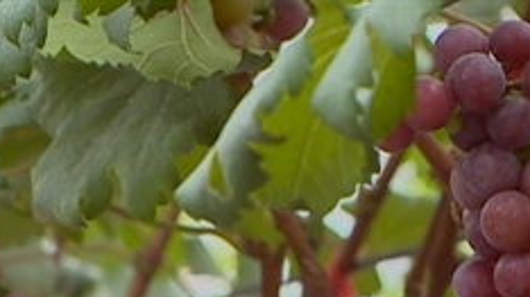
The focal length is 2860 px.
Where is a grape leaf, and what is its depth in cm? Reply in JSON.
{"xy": [114, 137], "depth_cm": 113.7}
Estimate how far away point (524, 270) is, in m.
0.983
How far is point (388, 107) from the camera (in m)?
0.959
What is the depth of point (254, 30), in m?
1.149
